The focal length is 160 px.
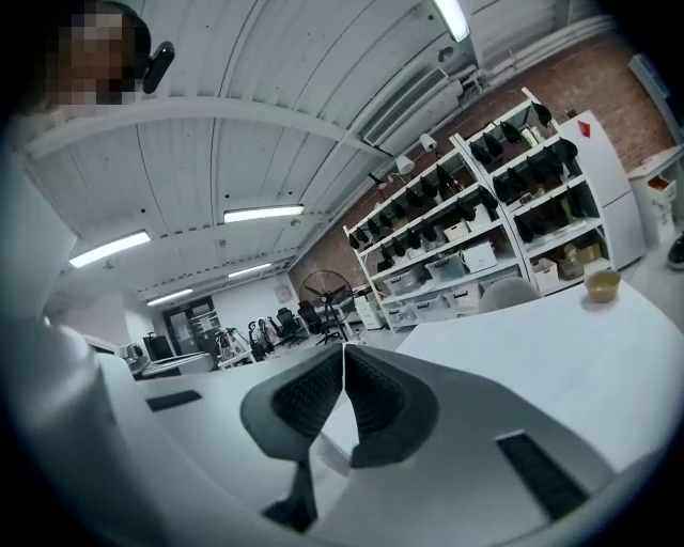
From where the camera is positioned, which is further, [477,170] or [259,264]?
[259,264]

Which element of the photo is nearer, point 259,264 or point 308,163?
point 308,163

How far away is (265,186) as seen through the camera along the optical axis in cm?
248.7

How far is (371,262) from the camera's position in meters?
3.818

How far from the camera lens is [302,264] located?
19.197ft

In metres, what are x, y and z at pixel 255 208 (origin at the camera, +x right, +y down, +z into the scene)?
(-1.407, -1.026, 2.337)

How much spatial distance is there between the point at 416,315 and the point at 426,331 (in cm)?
201.7

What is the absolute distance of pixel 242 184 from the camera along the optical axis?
2.172 m

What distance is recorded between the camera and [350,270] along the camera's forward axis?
15.041ft

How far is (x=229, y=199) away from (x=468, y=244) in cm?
388.5

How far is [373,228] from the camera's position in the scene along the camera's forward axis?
2556 millimetres

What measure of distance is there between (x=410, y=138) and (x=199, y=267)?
19.905 feet

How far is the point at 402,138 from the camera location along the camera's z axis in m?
2.064

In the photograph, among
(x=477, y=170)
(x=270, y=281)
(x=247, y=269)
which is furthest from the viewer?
(x=270, y=281)

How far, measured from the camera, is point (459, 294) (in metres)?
1.926

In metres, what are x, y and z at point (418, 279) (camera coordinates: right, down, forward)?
(1.251, 0.116, 2.563)

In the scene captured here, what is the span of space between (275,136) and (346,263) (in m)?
3.437
